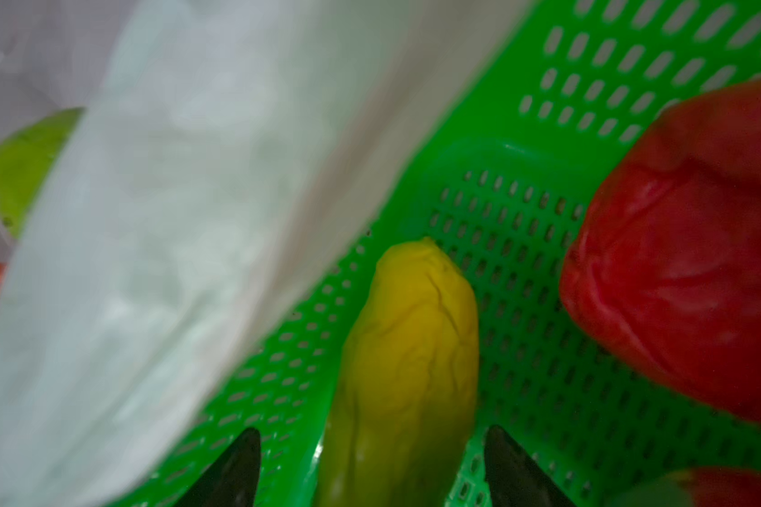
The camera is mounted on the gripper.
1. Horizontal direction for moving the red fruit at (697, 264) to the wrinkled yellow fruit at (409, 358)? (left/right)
left
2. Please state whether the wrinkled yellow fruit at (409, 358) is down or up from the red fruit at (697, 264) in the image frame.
down
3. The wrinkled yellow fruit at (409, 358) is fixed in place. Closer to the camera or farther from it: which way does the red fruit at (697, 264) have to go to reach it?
farther
